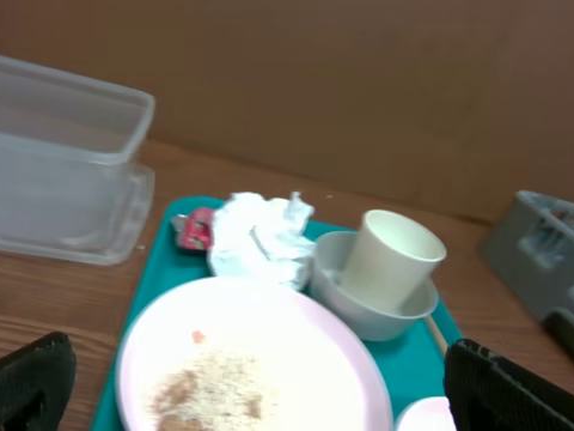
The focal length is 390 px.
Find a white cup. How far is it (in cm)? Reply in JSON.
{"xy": [400, 252], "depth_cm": 31.8}
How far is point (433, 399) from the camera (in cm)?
25.2
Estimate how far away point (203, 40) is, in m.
0.52
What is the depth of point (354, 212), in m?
0.57
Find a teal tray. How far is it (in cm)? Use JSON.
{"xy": [408, 357], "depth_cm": 35.0}
